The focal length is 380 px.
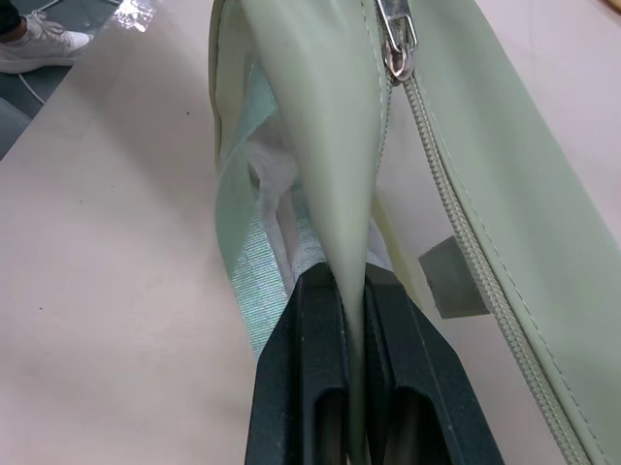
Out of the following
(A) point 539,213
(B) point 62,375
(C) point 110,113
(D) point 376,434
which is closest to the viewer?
(D) point 376,434

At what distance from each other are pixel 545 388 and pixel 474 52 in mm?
89

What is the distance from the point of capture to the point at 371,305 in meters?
0.071

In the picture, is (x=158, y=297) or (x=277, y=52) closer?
(x=277, y=52)

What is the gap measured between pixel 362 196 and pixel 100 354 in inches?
6.90

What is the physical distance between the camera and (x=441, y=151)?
0.095 m

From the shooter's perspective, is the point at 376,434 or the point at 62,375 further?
the point at 62,375

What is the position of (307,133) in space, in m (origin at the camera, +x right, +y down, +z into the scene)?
(0.000, -0.021, 0.079)

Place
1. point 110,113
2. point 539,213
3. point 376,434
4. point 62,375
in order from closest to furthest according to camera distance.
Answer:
point 376,434 < point 539,213 < point 62,375 < point 110,113

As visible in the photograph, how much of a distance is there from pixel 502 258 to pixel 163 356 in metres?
0.174

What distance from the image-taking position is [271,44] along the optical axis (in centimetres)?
8.2

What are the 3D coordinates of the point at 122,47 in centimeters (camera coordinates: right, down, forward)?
(-12.8, -13.0, 26.4)

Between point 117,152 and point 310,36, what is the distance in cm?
19.0

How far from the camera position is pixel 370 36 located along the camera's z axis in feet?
0.293

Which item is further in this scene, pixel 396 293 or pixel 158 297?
pixel 158 297

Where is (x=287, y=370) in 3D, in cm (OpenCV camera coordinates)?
(-0.3, 2.3, 6.3)

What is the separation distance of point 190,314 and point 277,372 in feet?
0.526

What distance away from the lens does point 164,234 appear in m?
0.222

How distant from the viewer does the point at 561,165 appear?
0.347ft

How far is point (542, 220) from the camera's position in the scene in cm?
9.5

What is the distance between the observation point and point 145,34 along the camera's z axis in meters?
0.274

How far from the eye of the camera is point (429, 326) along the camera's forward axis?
0.069 metres

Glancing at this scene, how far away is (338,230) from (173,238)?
0.169 m
